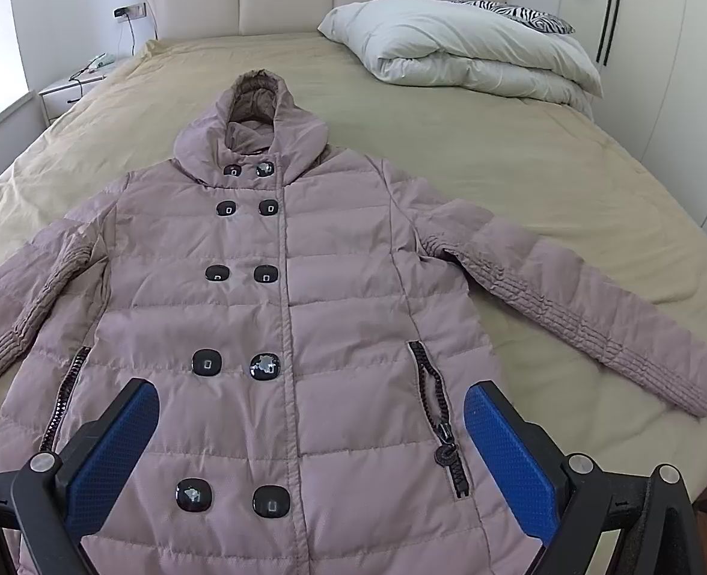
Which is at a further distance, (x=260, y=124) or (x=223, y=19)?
(x=223, y=19)

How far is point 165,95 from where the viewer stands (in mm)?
816

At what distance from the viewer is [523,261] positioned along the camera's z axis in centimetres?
46.3

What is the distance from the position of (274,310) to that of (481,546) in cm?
28.7

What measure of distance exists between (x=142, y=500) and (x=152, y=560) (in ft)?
0.160

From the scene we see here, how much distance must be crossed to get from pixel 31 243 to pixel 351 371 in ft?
1.504

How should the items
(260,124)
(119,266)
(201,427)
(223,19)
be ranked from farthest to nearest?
1. (223,19)
2. (260,124)
3. (119,266)
4. (201,427)

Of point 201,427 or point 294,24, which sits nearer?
point 201,427

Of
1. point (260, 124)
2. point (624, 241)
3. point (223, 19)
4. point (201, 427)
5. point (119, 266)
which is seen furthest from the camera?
point (223, 19)

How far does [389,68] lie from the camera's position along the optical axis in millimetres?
909

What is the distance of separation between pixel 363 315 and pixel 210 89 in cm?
83.1

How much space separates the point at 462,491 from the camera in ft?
0.823

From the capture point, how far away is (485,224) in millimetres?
511

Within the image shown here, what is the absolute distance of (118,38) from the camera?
136.1 centimetres

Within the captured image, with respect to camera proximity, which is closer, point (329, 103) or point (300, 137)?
point (300, 137)

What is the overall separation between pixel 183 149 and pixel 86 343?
1.164ft

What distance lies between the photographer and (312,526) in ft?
0.730

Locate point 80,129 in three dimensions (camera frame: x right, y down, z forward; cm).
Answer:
(-65.8, -39.2, 66.3)

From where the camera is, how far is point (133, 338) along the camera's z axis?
30.7 centimetres

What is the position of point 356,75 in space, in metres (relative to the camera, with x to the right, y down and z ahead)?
(0.026, -0.649, 1.008)

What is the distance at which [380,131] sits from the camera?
2.342 ft

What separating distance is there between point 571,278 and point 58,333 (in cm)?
63.6

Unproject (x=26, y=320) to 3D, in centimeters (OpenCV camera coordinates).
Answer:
(-35.1, 3.9, 28.4)
